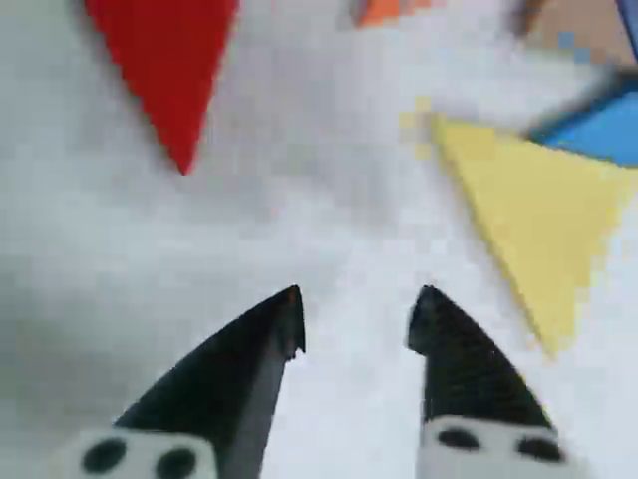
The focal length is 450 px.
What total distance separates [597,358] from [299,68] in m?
0.148

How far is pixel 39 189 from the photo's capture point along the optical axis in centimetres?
14.3

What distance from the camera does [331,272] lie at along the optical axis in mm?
153

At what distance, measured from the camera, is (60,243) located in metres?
0.148

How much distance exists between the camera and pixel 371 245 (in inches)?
5.91

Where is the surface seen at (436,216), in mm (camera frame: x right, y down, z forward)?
(35, -8, 147)

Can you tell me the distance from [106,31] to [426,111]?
9.3 cm

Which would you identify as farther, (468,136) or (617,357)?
(617,357)

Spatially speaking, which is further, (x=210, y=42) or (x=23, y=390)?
(x=23, y=390)

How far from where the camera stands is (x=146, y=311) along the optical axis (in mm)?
158

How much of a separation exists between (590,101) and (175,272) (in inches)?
5.59

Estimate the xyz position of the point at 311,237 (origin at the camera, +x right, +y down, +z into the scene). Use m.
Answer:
(-0.006, -0.001, 0.149)

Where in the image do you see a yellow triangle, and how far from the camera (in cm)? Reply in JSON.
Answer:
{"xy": [528, 214], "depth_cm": 14.3}

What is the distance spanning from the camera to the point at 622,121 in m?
0.136

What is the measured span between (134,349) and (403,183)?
11.2 centimetres

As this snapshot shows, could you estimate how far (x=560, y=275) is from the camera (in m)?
0.149

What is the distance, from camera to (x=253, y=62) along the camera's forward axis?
0.131 metres
